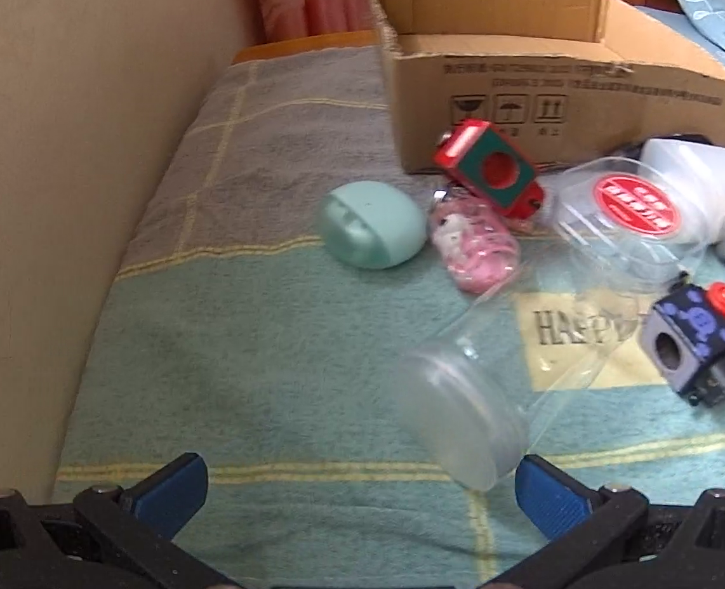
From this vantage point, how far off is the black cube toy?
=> 154 mm
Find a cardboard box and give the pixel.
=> (558, 103)
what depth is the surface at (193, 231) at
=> 265 mm
